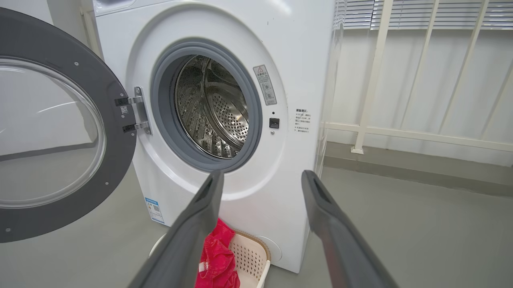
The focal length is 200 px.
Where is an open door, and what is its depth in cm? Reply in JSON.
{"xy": [116, 159], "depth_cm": 58.3}
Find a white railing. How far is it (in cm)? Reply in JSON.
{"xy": [420, 134], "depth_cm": 120.4}
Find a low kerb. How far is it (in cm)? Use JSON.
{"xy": [401, 171], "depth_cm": 118.4}
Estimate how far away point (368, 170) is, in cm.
126.2
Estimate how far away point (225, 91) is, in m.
0.928
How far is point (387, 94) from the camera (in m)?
1.262
